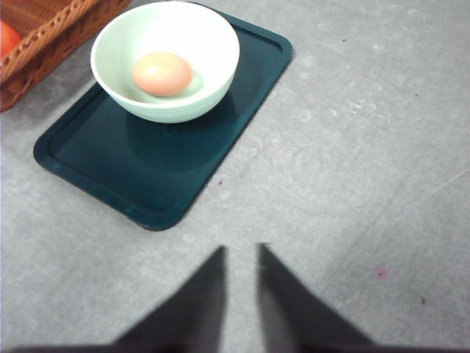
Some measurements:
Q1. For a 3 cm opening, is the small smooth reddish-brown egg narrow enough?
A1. No.

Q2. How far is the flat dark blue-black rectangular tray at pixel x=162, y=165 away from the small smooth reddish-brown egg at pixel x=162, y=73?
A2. 8.7 cm.

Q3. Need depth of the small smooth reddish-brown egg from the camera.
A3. 31.7 cm.

